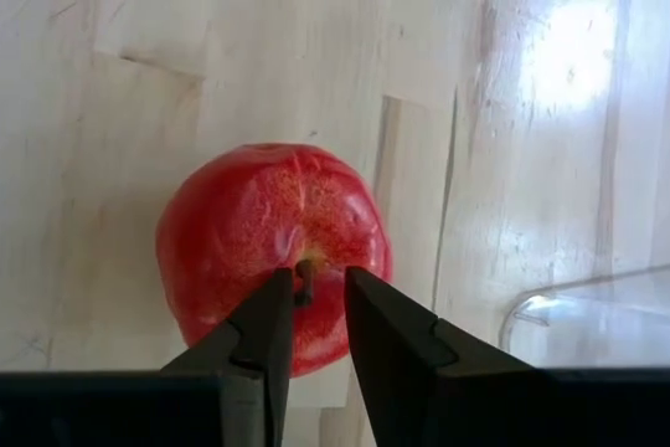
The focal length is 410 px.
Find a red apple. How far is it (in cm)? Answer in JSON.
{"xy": [266, 253], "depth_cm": 10.9}
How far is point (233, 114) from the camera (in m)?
0.178
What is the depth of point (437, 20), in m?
0.212
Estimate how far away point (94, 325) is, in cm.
16.1
